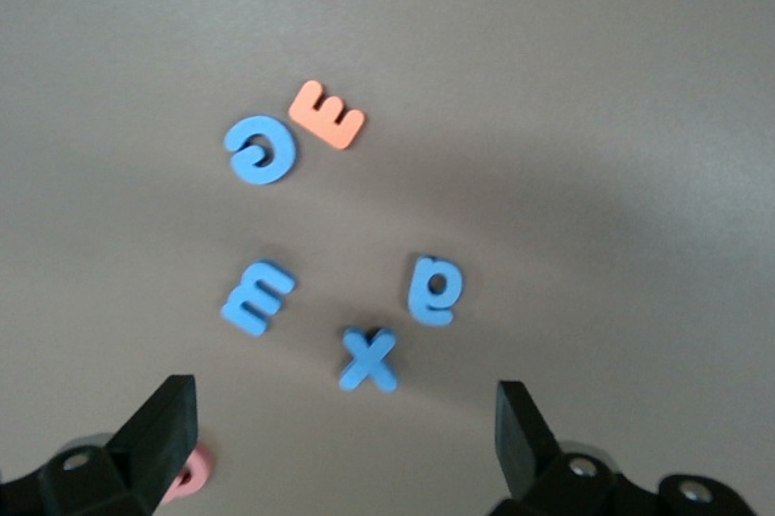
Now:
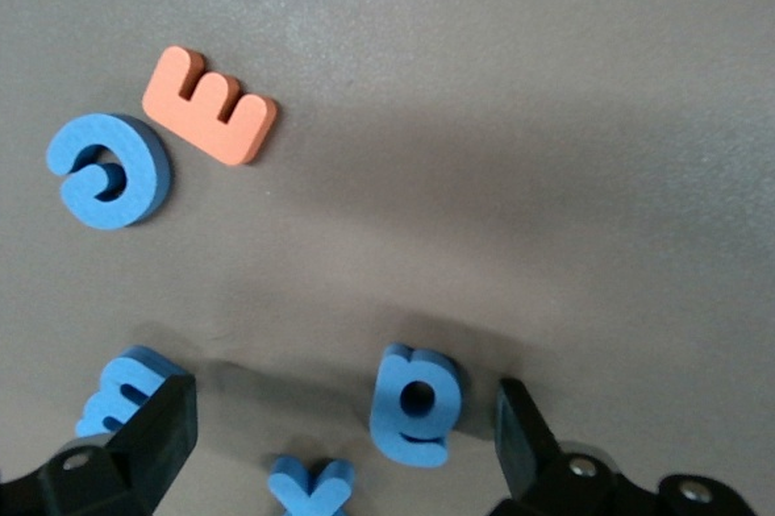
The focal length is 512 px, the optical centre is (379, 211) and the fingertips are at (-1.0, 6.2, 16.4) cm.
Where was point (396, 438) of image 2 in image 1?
[423, 308]
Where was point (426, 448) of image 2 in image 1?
[441, 313]
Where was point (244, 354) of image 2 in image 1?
[331, 262]
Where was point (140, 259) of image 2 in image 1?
[273, 203]
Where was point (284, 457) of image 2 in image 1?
[352, 325]
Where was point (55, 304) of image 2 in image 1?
[215, 230]
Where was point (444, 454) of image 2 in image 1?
[450, 317]
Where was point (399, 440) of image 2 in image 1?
[425, 309]
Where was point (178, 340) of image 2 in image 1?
[291, 254]
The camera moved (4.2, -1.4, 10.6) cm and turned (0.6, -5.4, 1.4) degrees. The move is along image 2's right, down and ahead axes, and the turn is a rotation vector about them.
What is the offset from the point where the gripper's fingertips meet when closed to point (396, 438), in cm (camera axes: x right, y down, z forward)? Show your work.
Same point in image 1: (423, 308)
Lens distortion: small
Without the rotation = (423, 308) rotated by (-0.6, 5.4, -1.4) degrees = (475, 313)
Disparity in y = 313 − 438 = -125 px
Pixels from centre = 313 − 211 = 102 px
Depth = (focal length × move down − pixels from centre × move ahead) ÷ disparity = (512 × (-1.4) − 102 × 10.6) ÷ (-125) = (-716.8 − 1081.2) ÷ (-125) = -1798 ÷ (-125) = 14.4 cm
Right of the camera = (x − centre x) × depth ÷ focal length = (396 − 379) × 14.4 ÷ 512 = 0.5 cm
Down from the camera = (y − centre y) × depth ÷ focal length = (438 − 211) × 14.4 ÷ 512 = 6.4 cm
Offset = (right, down, depth) − fingertips = (0.5, 6.4, 14.4) − (-1.0, 6.2, 16.4) = (1.5, 0.2, -2.0) cm
Between the fingers? yes
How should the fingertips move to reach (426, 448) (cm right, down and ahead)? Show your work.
Same point in image 1: (441, 313)
Lens distortion: small
Without the rotation = (441, 313) rotated by (-0.6, 5.4, -1.4) degrees = (493, 318)
Disparity in y = 318 − 448 = -130 px
Pixels from centre = 318 − 211 = 107 px
Depth = (focal length × move down − pixels from centre × move ahead) ÷ disparity = (512 × (-1.4) − 107 × 10.6) ÷ (-130) = (-716.8 − 1134.2) ÷ (-130) = -1851 ÷ (-130) = 14.2 cm
Right of the camera = (x − centre x) × depth ÷ focal length = (426 − 379) × 14.2 ÷ 512 = 1.3 cm
Down from the camera = (y − centre y) × depth ÷ focal length = (448 − 211) × 14.2 ÷ 512 = 6.6 cm
Offset = (right, down, depth) − fingertips = (1.3, 6.6, 14.2) − (-1.0, 6.2, 16.4) = (2.3, 0.4, -2.2) cm
Between the fingers? maybe
